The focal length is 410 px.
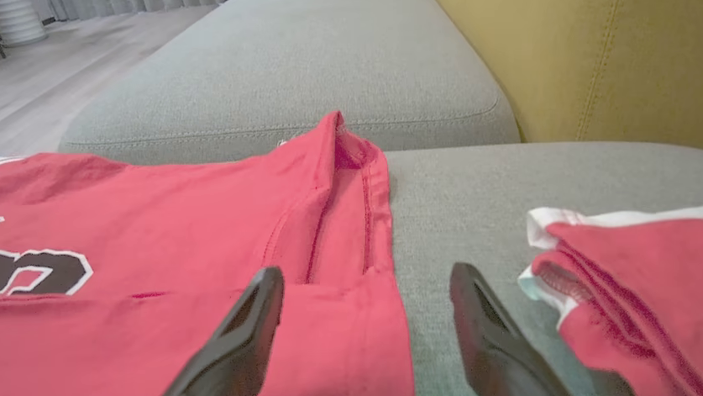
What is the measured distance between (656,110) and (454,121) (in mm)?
186

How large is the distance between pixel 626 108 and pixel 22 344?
47.4 cm

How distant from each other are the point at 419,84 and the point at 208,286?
0.37 metres

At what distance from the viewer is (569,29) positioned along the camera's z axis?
1.343ft

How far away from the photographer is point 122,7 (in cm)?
334.4

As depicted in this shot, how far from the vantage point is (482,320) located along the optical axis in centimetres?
8.5

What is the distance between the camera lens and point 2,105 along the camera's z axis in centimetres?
173.1

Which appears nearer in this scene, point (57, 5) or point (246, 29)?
point (246, 29)

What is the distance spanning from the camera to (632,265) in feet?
0.40

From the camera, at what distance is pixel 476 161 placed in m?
0.29

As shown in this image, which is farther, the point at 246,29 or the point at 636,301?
the point at 246,29

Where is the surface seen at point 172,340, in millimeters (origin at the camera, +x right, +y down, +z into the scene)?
(-64, 50, 143)

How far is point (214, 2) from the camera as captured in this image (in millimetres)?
3332

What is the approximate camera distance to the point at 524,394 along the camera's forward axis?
0.07 m

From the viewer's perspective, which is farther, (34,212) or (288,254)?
(34,212)

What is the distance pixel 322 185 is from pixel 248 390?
0.16 m

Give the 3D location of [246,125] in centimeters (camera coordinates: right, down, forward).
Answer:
(-11.2, -7.6, 45.6)

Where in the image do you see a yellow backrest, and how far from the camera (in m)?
[663,18], 0.347 m
